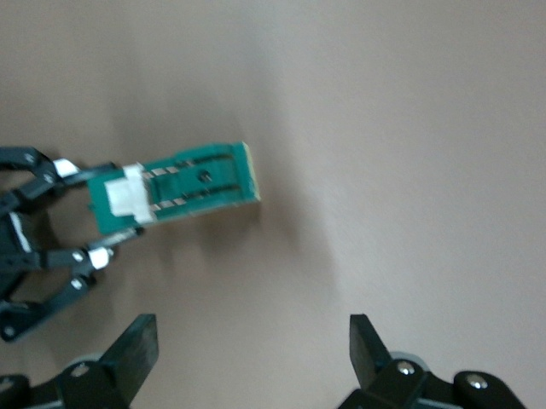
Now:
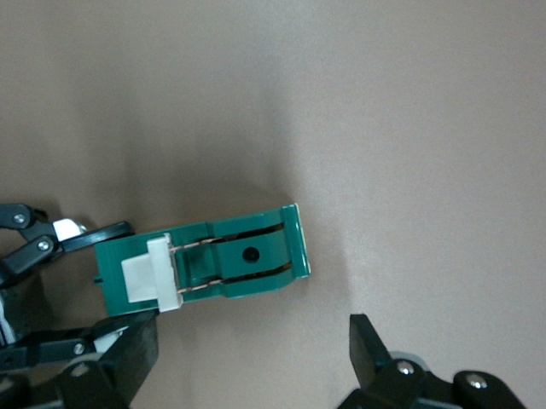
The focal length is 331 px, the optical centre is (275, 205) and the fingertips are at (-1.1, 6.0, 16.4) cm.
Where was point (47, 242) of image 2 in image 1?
[50, 175]
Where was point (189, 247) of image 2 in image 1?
[159, 174]
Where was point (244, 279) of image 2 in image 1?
[200, 196]
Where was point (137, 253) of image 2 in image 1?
[117, 178]
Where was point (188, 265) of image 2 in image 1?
[158, 189]
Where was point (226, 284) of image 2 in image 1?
[187, 201]
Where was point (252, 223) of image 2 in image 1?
[204, 151]
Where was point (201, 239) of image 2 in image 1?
[166, 166]
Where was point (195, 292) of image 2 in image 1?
[165, 210]
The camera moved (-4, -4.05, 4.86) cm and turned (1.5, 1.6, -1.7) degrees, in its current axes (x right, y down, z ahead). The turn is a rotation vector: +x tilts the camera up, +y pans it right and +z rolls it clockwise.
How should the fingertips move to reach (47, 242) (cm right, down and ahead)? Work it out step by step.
Same point in image 1: (50, 175)
Lens distortion: small
Corrected for the turn = (50, 175) rotated by (-1.5, -1.6, 1.7) degrees = (38, 176)
Shift in y = 176 − 242 = -66 px
Pixels from centre = 176 − 205 = -29 px
Depth = (focal length × move down − pixels from centre × move ahead) / shift = (331 × (-4.05) − (-29) × 4.86) / (-66) = (-1340.55 − (-140.94)) / (-66) = -1199.61 / (-66) = 18.2 cm
Right of the camera ≈ -12.7 cm
Down from the camera ≈ 2.0 cm
Offset = (right, down, depth) − fingertips = (-12.7, 2.0, 18.2) − (-1.1, 6.0, 16.4) = (-11.6, -4.0, 1.8) cm
Is that point where the fingertips would close? no
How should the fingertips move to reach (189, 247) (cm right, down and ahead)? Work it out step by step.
Same point in image 1: (159, 174)
Lens distortion: small
Corrected for the turn = (159, 174) rotated by (-1.5, -1.6, 1.7) degrees = (150, 179)
Shift in y = 179 − 247 = -68 px
Pixels from centre = 179 − 205 = -26 px
Depth = (focal length × move down − pixels from centre × move ahead) / shift = (331 × (-4.05) − (-26) × 4.86) / (-68) = (-1340.55 − (-126.36)) / (-68) = -1214.19 / (-68) = 17.9 cm
Right of the camera = (x − centre x) × depth / focal length = (189 − 275) × 17.9 / 331 = -4.7 cm
Down from the camera = (y − centre y) × depth / focal length = (247 − 205) × 17.9 / 331 = 2.3 cm
Offset = (right, down, depth) − fingertips = (-4.7, 2.3, 17.9) − (-1.1, 6.0, 16.4) = (-3.6, -3.7, 1.5) cm
Is that point where the fingertips would close? no
